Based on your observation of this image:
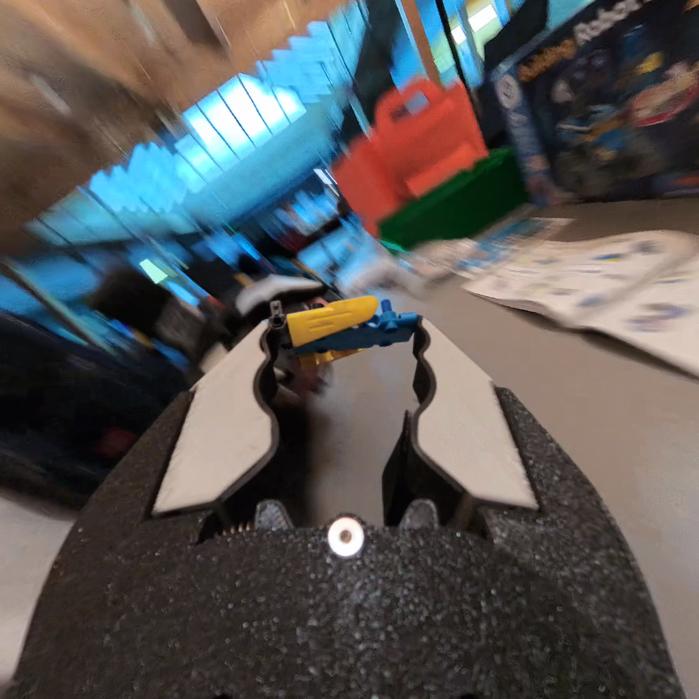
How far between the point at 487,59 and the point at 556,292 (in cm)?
147.4

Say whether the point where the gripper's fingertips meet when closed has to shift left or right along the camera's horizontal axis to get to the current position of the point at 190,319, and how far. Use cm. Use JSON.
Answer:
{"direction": "left", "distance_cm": 14.4}

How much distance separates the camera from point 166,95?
155.93 inches

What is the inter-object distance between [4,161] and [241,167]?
2.851 m

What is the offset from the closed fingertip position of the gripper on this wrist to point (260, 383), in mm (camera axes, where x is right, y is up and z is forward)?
(-28, -26, -59)

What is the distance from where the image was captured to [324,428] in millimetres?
335

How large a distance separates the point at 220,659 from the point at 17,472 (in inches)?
15.37

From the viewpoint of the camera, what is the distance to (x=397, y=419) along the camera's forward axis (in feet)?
0.945

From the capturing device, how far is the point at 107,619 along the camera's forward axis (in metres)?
0.045

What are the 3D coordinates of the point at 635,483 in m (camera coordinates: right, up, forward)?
(0.155, -0.073, 0.159)

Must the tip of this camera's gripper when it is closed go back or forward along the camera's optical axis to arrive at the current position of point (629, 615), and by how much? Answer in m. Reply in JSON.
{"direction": "back", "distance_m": 0.107}

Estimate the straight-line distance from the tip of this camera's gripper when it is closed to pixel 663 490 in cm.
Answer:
18.4

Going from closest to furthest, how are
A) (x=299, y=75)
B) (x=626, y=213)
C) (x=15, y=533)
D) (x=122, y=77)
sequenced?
(x=15, y=533) < (x=626, y=213) < (x=122, y=77) < (x=299, y=75)

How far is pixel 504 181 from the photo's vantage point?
55.2 cm

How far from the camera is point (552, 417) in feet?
0.693

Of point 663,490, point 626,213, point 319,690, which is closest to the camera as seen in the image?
point 319,690

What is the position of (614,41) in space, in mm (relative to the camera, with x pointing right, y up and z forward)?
(269, 313, 297)

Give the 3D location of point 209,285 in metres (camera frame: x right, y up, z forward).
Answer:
(-0.580, 0.263, 1.216)

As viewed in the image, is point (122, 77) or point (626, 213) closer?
point (626, 213)

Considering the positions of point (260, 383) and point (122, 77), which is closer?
point (260, 383)

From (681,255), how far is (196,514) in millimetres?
396

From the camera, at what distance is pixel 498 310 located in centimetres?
34.9

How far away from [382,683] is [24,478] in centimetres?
40.9

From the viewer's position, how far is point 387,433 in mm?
281

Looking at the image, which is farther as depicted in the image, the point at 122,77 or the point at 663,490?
the point at 122,77

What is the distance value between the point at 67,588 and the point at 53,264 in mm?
6602

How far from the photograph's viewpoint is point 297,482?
0.898 ft
